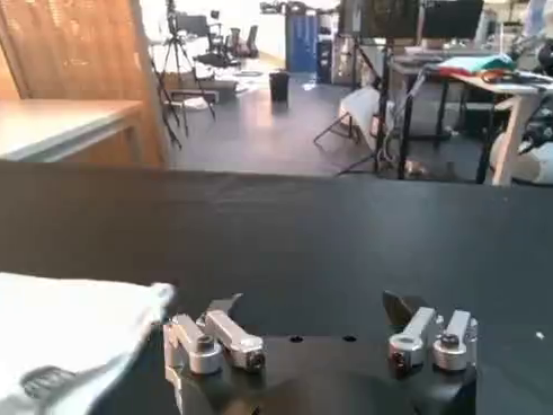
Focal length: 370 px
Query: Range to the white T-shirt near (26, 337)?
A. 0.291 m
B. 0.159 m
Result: A
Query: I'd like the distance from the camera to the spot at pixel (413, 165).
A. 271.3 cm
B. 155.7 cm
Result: A
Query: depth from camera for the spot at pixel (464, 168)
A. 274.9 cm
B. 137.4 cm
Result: A
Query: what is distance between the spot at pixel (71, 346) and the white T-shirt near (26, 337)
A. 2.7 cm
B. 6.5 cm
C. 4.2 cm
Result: C
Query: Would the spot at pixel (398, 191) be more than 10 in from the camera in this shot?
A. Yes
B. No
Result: A
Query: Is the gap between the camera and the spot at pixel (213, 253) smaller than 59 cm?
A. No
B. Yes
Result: B
